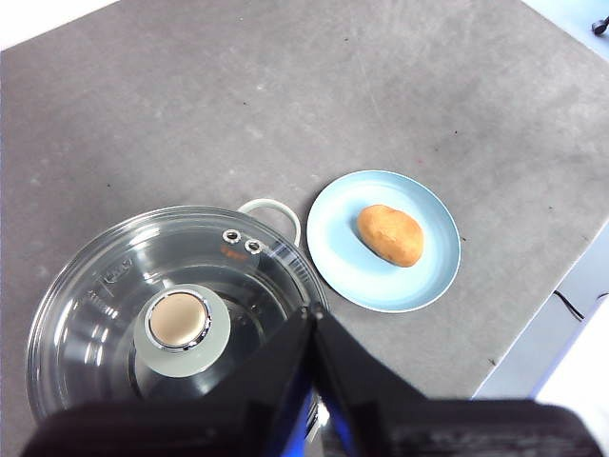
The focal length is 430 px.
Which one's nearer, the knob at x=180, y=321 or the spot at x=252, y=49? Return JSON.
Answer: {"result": "knob at x=180, y=321"}
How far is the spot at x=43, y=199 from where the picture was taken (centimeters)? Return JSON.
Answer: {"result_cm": 53.6}
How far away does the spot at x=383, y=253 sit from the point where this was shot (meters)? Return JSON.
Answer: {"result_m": 0.533}
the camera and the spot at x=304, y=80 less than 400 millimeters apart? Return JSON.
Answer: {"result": false}
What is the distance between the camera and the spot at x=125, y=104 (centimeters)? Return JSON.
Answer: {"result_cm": 61.4}
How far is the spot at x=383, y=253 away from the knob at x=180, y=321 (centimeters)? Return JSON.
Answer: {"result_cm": 29.2}
